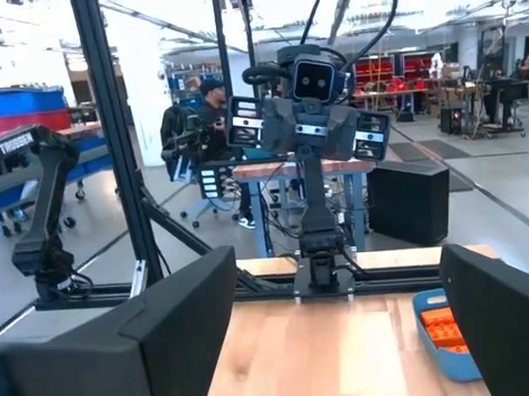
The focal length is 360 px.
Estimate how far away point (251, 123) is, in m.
0.459
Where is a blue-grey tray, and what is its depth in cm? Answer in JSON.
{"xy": [460, 362], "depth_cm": 49.5}
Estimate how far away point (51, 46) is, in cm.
435.0
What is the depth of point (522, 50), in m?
5.370
